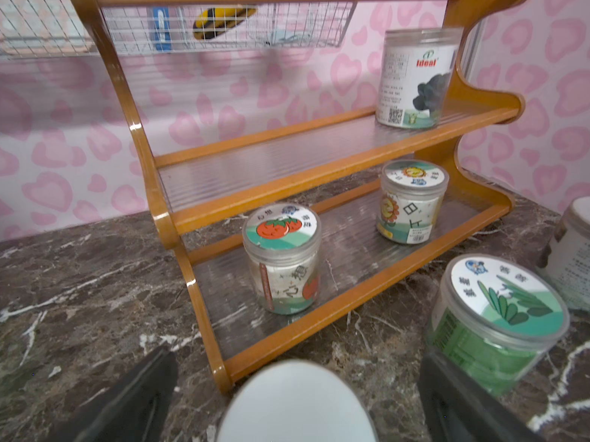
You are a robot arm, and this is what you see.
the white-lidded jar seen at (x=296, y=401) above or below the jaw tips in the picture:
below
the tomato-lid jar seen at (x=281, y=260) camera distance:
24cm
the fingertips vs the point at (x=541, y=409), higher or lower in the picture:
higher
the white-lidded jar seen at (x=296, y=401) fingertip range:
7cm
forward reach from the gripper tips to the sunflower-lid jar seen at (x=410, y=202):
24cm
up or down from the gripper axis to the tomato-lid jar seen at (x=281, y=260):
down
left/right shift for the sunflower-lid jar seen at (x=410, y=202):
15cm right
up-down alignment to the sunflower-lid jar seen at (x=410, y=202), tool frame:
5cm down
